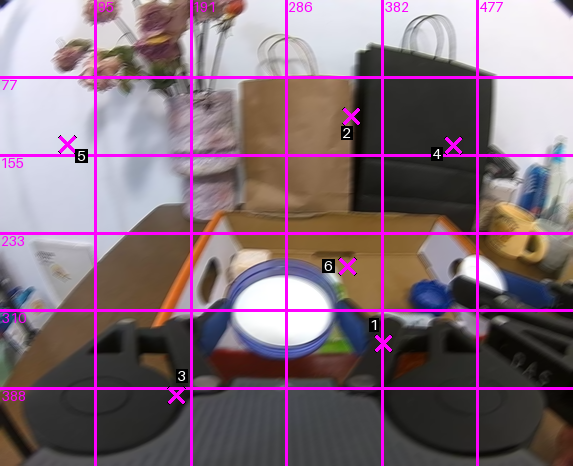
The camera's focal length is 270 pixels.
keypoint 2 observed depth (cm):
43.0
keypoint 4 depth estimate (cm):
37.8
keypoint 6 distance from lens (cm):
36.6
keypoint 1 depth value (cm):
8.1
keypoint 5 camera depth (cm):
54.3
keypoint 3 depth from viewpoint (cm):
5.2
